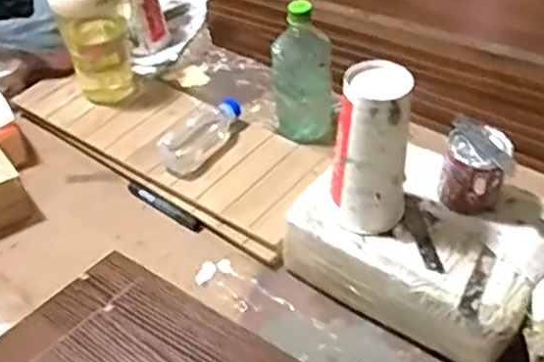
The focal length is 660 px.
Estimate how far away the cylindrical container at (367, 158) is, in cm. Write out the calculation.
Opposite edges: (378, 59), (364, 234)
Actual size across the line of sight ≈ 18.0 cm
Apparent size = sqrt((378 - 364)^2 + (234 - 59)^2) = 176 px
Distance = focal length * actual size / apparent size = 660 * 18.0 / 176 = 67.5 cm
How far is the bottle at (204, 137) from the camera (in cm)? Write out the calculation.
Opposite edges: (164, 165), (239, 102)
Actual size across the line of sight ≈ 13.8 cm
Apparent size = sqrt((239 - 164)^2 + (165 - 102)^2) = 98 px
Distance = focal length * actual size / apparent size = 660 * 13.8 / 98 = 92.9 cm
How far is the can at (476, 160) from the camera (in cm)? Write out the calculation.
Opposite edges: (489, 125), (460, 213)
Actual size across the line of sight ≈ 10.0 cm
Apparent size = sqrt((489 - 460)^2 + (213 - 125)^2) = 93 px
Distance = focal length * actual size / apparent size = 660 * 10.0 / 93 = 71.0 cm
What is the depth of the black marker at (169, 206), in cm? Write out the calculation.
Opposite edges: (128, 184), (202, 229)
Actual size across the line of sight ≈ 11.6 cm
Apparent size = sqrt((202 - 128)^2 + (229 - 184)^2) = 87 px
Distance = focal length * actual size / apparent size = 660 * 11.6 / 87 = 88.0 cm
